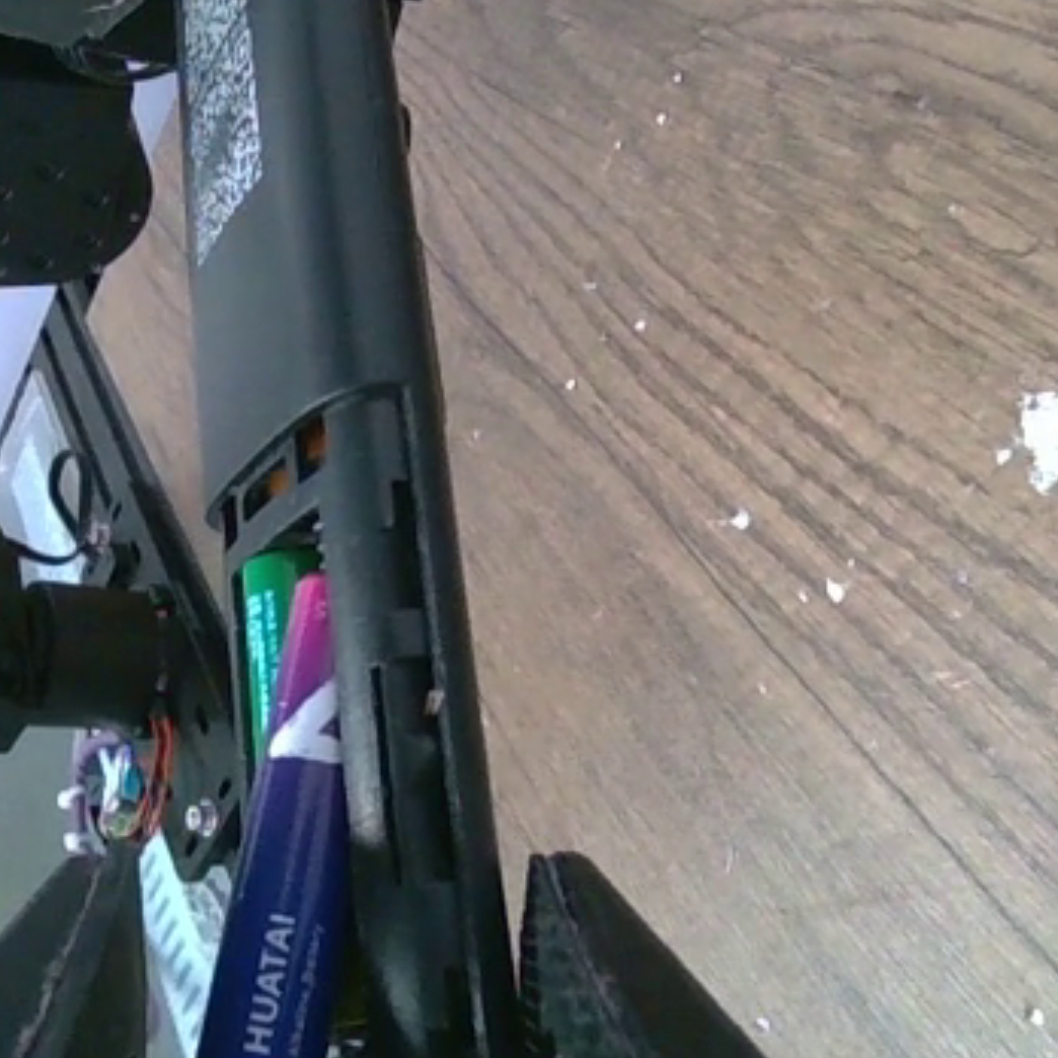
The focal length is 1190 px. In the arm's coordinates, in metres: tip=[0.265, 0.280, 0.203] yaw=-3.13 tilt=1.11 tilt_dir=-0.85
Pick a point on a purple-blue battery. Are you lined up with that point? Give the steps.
Purple-blue battery: at (269, 1010)
Where the gripper would land if it went straight down: (381, 923)
Gap right in the picture ≈ -0.003 m
Gap up in the picture ≈ -0.006 m
Picture right, in the arm's axes = (cos(yaw), sin(yaw)) = (cos(-3.13), sin(-3.13)) = (-1.000, -0.012)
Picture up, in the arm's axes = (-sin(yaw), cos(yaw)) = (0.012, -1.000)
Move = gap right · picture right + gap up · picture up = -0.003 · (-1.000, -0.012) + (-0.006) · (0.012, -1.000) = (0.003, 0.006) m
New position = tip + move = (0.265, 0.280) + (0.003, 0.006) = (0.268, 0.286) m
Distance to move = √(0.003² + 0.006²) = 0.007 m
Lined up (within 0.02 m)? 0.007 < 0.02, so yes
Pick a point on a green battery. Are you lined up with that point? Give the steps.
Green battery: at (269, 579)
Where the gripper would land if it went straight down: (381, 923)
Gap right in the picture ≈ -0.015 m
Gap up in the picture ≈ 0.031 m
Picture right, in the arm's axes = (cos(yaw), sin(yaw)) = (cos(-3.13), sin(-3.13)) = (-1.000, -0.012)
Picture up, in the arm's axes = (-sin(yaw), cos(yaw)) = (0.012, -1.000)
Move = gap right · picture right + gap up · picture up = -0.015 · (-1.000, -0.012) + 0.031 · (0.012, -1.000) = (0.015, -0.031) m
New position = tip + move = (0.265, 0.280) + (0.015, -0.031) = (0.280, 0.249) m
Distance to move = √(0.015² + (-0.031)²) = 0.034 m
Lined up (within 0.02 m)? 0.034 ≥ 0.02, so no
